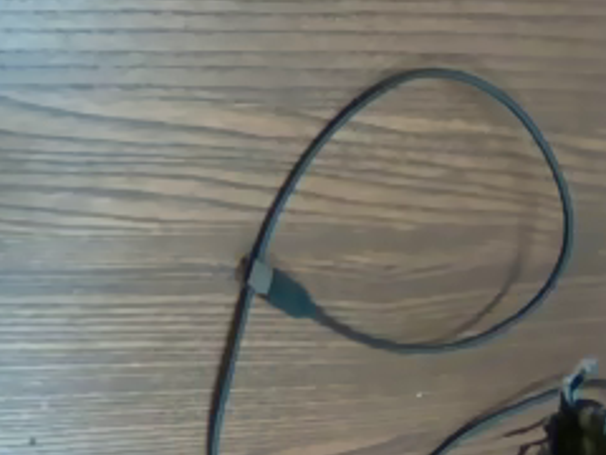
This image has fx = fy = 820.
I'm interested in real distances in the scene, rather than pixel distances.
[request] Please give distance of pixel (61,183) from pixel (445,312).
[reply] 21.4 cm
[request] checking depth order, pixel (438,251) or pixel (238,122) nearer the camera?
[reply] pixel (238,122)
[request] Pixel (518,97) and pixel (215,256): which is further from the camera?
[reply] pixel (518,97)
[request] Can you tell how far pixel (332,375) is from the camera?
[reply] 41.8 cm
[request] Distance, pixel (438,251) to pixel (518,97)?
[reply] 8.8 cm
